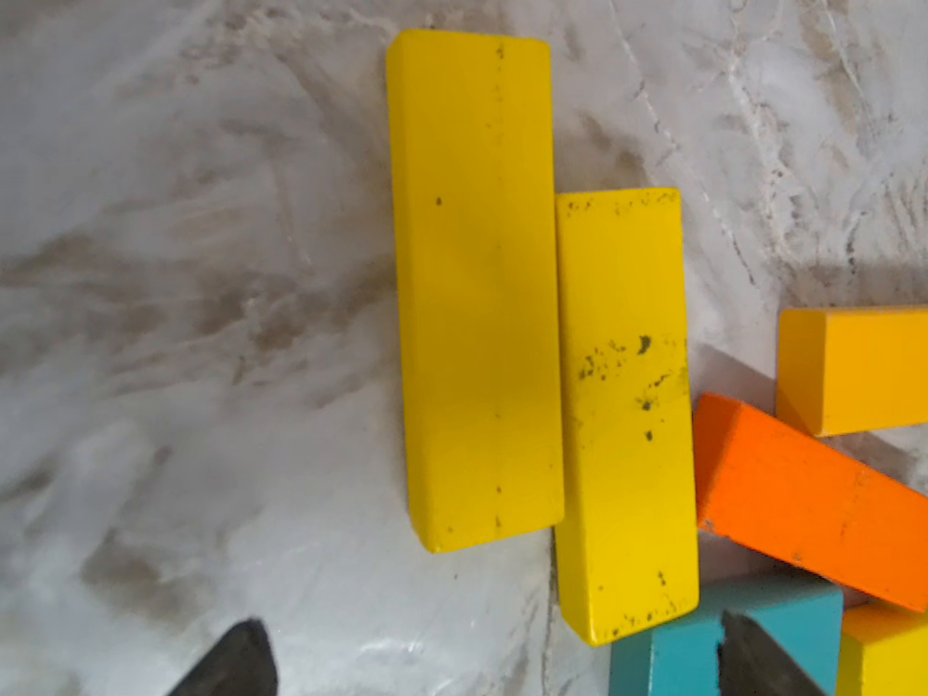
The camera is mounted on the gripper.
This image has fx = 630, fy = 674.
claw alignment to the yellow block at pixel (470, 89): left: 0.4 cm, up: 6.7 cm
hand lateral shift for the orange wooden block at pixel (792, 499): right: 7.5 cm
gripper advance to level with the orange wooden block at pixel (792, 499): 5.6 cm
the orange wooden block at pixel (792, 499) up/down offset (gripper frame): down: 2.5 cm
